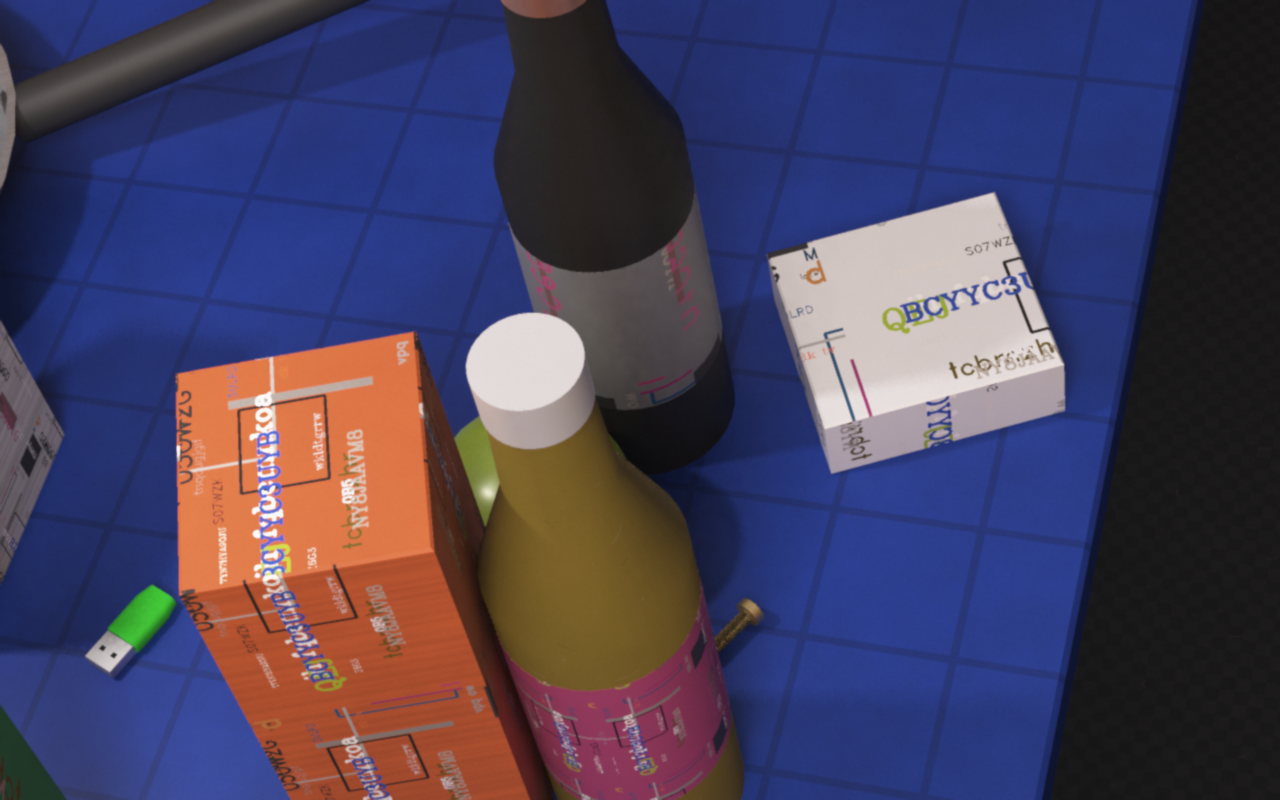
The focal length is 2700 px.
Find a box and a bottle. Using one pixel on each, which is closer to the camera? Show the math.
Box: at (916, 332), depth ~ 91.0 cm
Bottle: at (594, 586), depth ~ 71.9 cm
Compare the depths: 71.9 < 91.0
Answer: bottle
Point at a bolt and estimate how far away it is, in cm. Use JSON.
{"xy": [739, 622], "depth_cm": 88.1}
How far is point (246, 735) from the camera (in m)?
0.890
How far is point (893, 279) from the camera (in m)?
0.924
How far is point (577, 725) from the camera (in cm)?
76.9
